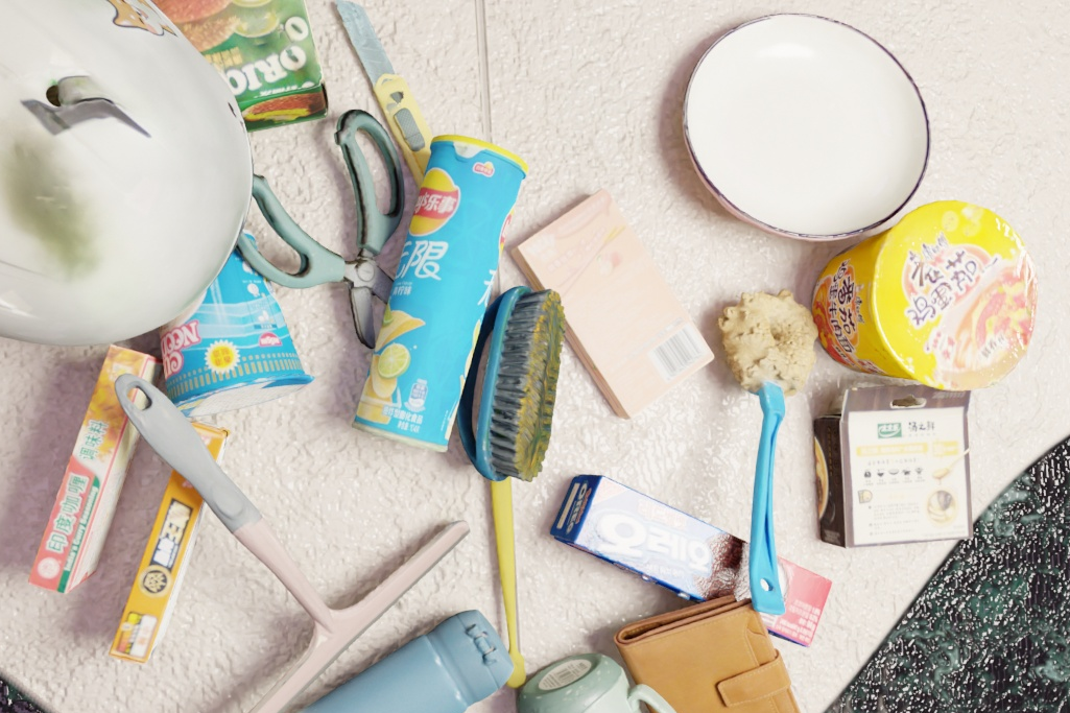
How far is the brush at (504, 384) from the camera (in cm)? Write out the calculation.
Edge pixels: (523, 286), (496, 482)
Real span parallel to the image plane ≈ 14.3 cm
Span in pixels = √((523 - 496)² + (482 - 286)²) = 198 px
Focal length ≈ 960 px
Distance from the camera = focal length · real span / span in pixels = 960 · 14.3 / 198 = 69.3 cm
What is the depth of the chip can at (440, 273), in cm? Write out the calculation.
Edge pixels: (484, 141), (398, 441)
Real span parallel to the image plane ≈ 21.9 cm
Span in pixels = √((484 - 398)² + (441 - 141)²) = 312 px
Distance from the camera = focal length · real span / span in pixels = 960 · 21.9 / 312 = 67.4 cm
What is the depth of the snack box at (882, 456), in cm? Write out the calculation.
Edge pixels: (891, 386), (891, 544)
Real span parallel to the image plane ≈ 12.6 cm
Span in pixels = 544 - 386 = 158 px
Distance from the camera = focal length · real span / span in pixels = 960 · 12.6 / 158 = 76.6 cm
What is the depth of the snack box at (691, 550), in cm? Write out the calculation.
Edge pixels: (562, 498), (820, 618)
Real span parallel to the image plane ≈ 21.5 cm
Span in pixels = √((820 - 562)² + (618 - 498)²) = 285 px
Distance from the camera = focal length · real span / span in pixels = 960 · 21.5 / 285 = 72.4 cm
